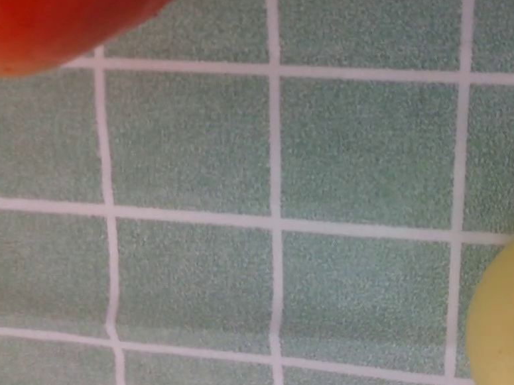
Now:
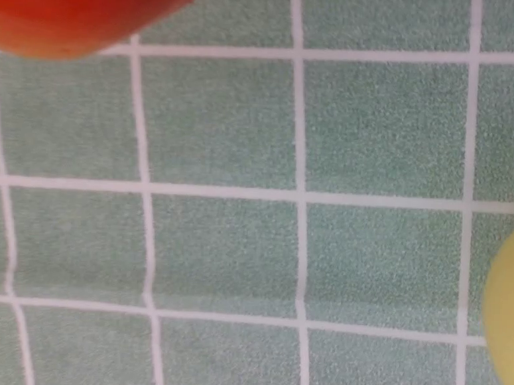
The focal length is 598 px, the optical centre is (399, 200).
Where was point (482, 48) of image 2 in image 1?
[473, 68]
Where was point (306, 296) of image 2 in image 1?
[281, 331]
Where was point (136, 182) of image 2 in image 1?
[100, 205]
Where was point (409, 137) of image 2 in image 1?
[393, 162]
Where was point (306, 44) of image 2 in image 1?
[282, 60]
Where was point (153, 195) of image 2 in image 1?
[118, 219]
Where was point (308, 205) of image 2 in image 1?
[284, 232]
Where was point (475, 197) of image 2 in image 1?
[465, 227]
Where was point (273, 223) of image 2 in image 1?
[246, 251]
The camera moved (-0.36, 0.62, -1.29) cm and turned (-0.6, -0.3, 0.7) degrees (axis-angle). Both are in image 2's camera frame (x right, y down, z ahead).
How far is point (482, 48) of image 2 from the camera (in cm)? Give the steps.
Same point in image 1: (473, 68)
Lens distortion: small
With the camera's turn undone = (473, 68) rotated by (0.6, 0.3, -0.7) degrees = (475, 60)
Shift in y = 60 - 48 = 12 px
Pixels from centre = 60 - 200 = -140 px
Depth = (focal length * move down - pixels from centre * move ahead) / shift = (598 * 0.62 - (-140) * (-1.29)) / 12 = (370.76 - 180.6) / 12 = 190.16 / 12 = 15.8 cm
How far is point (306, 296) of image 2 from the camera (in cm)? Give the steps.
Same point in image 1: (281, 331)
Lens distortion: small
With the camera's turn undone = (281, 331) rotated by (0.6, 0.3, -0.7) degrees = (286, 326)
Shift in y = 326 - 296 = 30 px
Pixels from centre = 326 - 200 = 126 px
Depth = (focal length * move down - pixels from centre * move ahead) / shift = (598 * 0.62 - 126 * (-1.29)) / 30 = (370.76 - (-162.54)) / 30 = 533.3 / 30 = 17.8 cm
